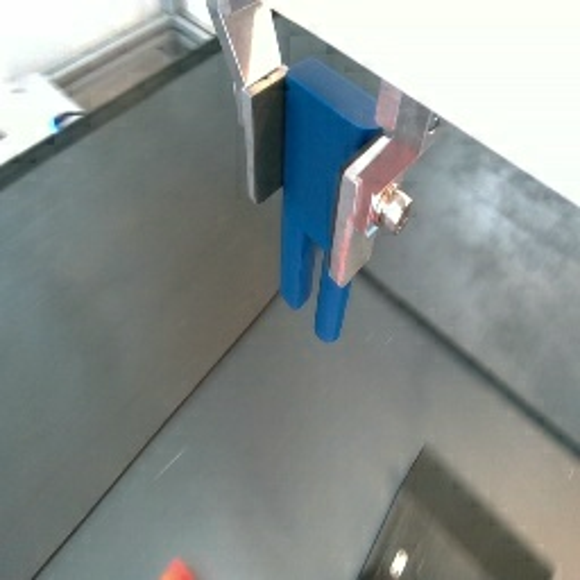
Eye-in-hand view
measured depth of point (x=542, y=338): 375 millimetres
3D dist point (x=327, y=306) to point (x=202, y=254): 225 millimetres
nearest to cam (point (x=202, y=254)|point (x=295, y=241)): point (x=295, y=241)
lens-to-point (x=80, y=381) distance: 312 millimetres
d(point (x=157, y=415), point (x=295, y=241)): 247 millimetres
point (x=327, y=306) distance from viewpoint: 182 millimetres
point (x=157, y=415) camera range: 353 millimetres
